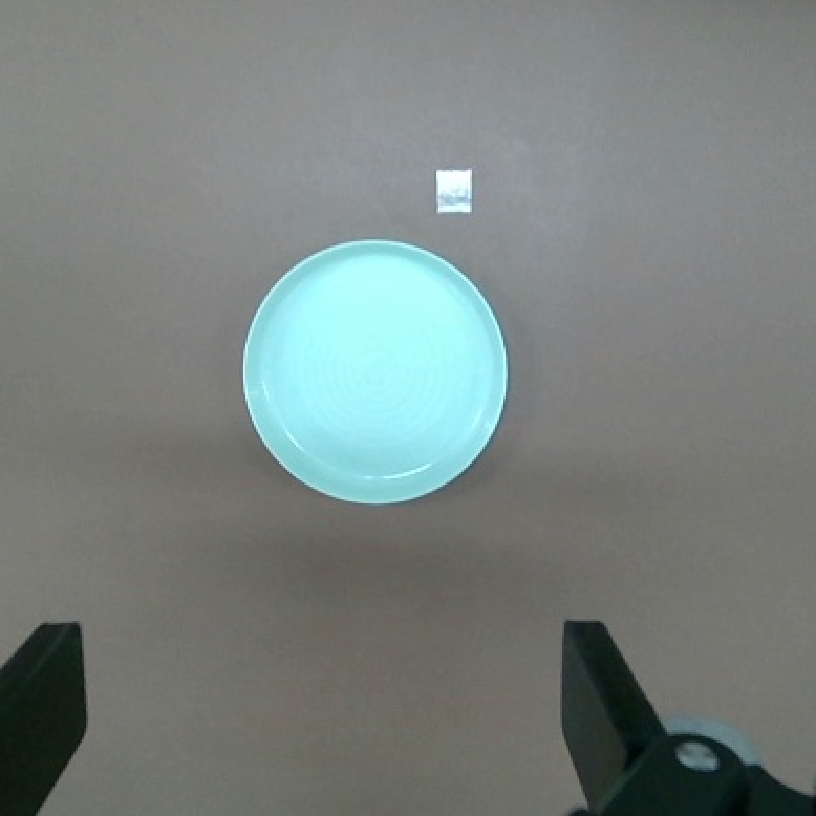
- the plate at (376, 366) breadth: 18.4 cm.
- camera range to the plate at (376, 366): 57.7 cm.
